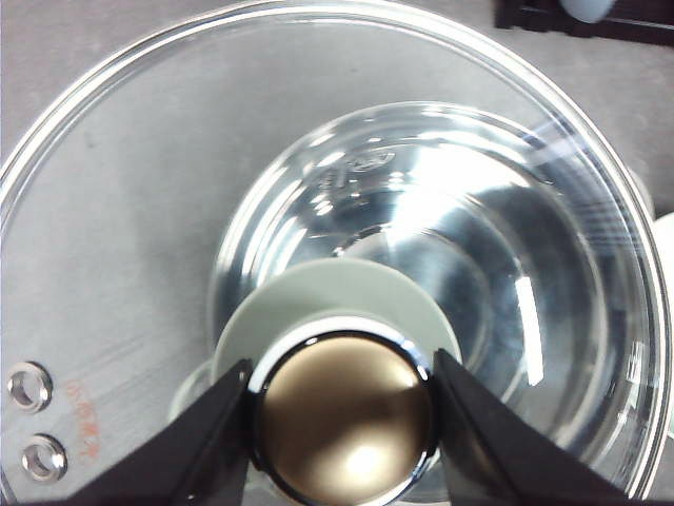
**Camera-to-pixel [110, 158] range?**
It's roughly 40.9 cm from the lens.

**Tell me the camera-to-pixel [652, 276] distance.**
Approximately 17.3 cm.

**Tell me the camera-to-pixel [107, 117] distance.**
It's about 41.5 cm away.

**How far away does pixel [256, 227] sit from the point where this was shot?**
Looks like 28.0 cm.

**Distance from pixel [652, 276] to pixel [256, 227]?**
I get 19.7 cm.

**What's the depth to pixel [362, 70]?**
Maybe 43.6 cm.

